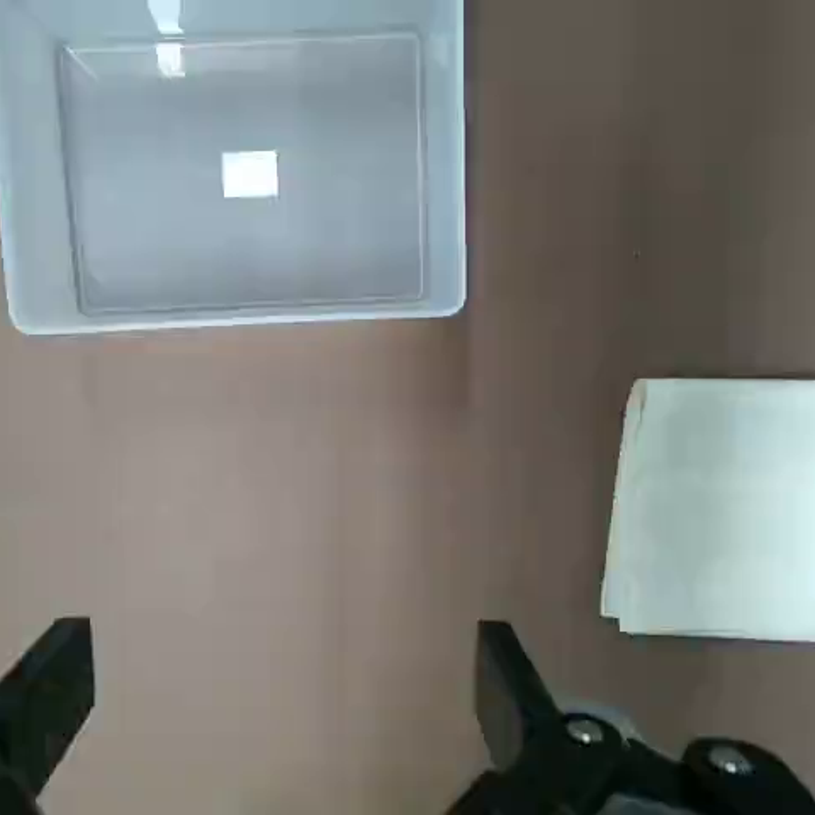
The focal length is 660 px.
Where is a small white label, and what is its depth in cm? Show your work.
Position in the image: (250, 174)
Endpoints: (223, 174), (277, 174)
Size in the image = 277 - 223 = 54 px
Physical size ≈ 4.5 cm
Depth = focal length · physical size / size in the image = 660 · 4.5 / 54 = 55.0 cm
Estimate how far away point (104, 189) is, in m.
0.549
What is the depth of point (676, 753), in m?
0.612
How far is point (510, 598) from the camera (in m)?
0.593
